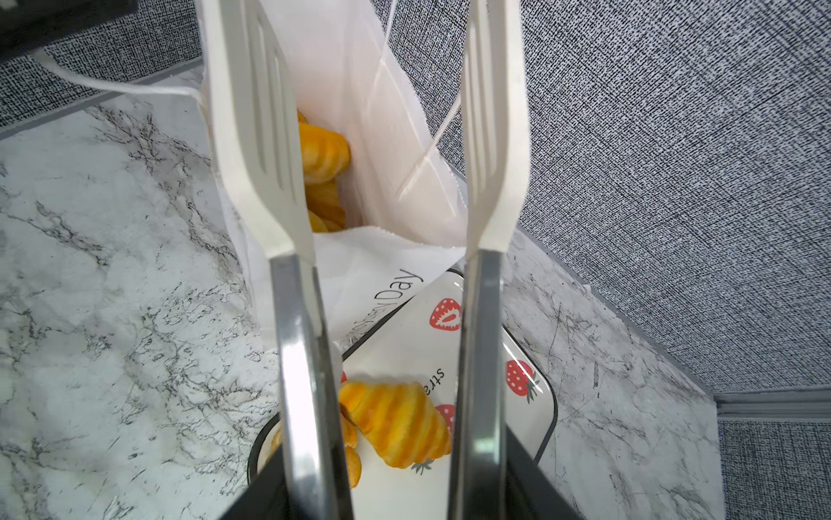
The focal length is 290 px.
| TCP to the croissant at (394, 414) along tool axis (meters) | 0.149 |
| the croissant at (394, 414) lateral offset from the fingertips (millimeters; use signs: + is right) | -18 |
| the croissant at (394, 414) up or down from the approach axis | down |
